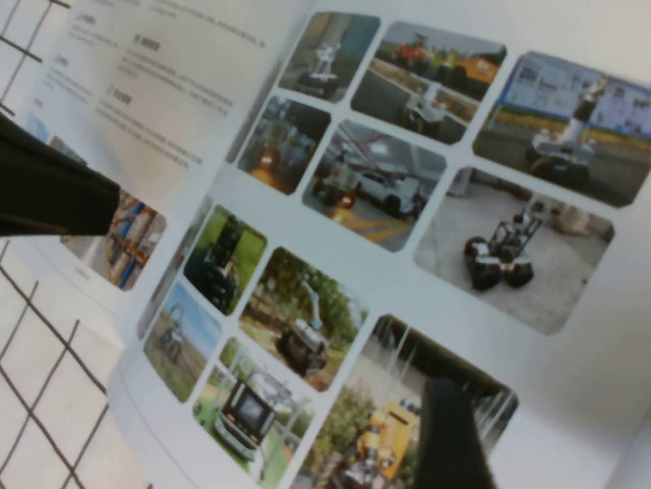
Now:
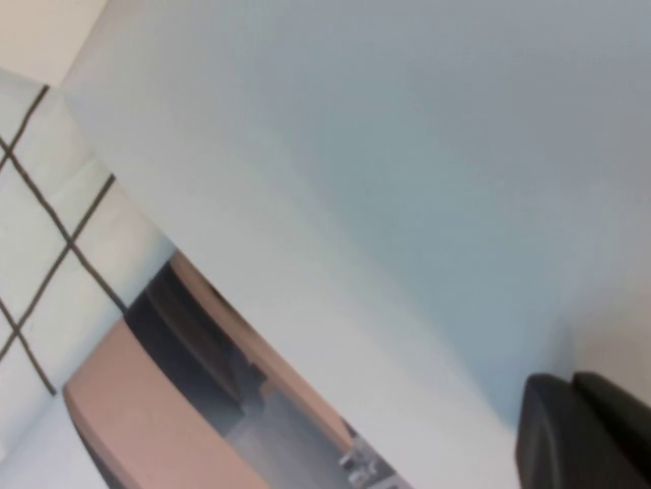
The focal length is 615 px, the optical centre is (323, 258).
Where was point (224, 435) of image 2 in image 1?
out of view
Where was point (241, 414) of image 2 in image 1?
out of view
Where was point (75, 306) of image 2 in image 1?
out of view
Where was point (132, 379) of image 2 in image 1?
out of view
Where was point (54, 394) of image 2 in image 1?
out of view
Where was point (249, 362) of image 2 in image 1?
out of view
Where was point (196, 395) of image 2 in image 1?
out of view
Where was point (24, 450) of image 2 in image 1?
out of view
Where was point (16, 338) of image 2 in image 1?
out of view
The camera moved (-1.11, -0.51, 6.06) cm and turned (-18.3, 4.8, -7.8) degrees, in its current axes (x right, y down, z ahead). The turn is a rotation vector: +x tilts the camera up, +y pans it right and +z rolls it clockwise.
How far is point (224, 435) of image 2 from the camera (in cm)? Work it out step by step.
Match in image 1: out of view, so can't triangulate
Estimated depth ≈ 17.0 cm
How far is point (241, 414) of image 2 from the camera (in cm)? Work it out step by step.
Match in image 1: out of view, so can't triangulate
Estimated depth ≈ 16.8 cm
